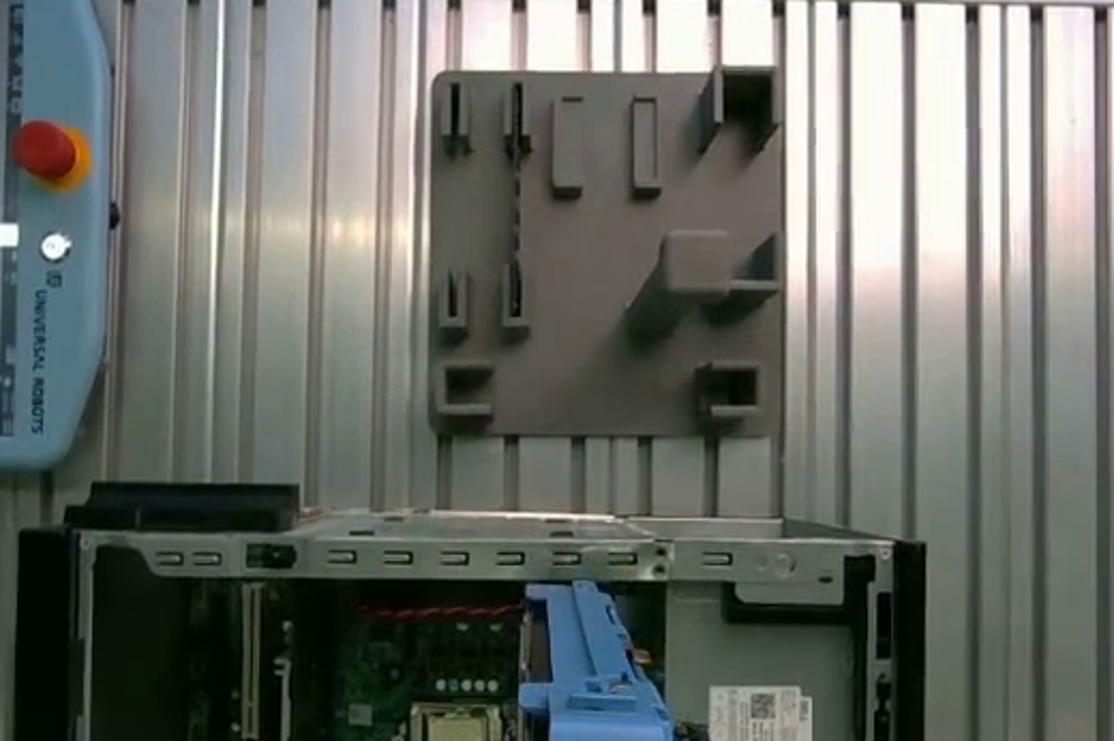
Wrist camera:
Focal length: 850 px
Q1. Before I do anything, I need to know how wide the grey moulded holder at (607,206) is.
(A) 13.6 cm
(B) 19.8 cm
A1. B

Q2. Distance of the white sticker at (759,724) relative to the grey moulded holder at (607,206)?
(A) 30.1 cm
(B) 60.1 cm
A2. A

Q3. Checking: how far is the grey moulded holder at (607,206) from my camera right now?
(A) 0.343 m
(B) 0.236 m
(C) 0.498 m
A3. C

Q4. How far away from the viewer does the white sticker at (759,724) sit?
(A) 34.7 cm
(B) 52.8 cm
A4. A

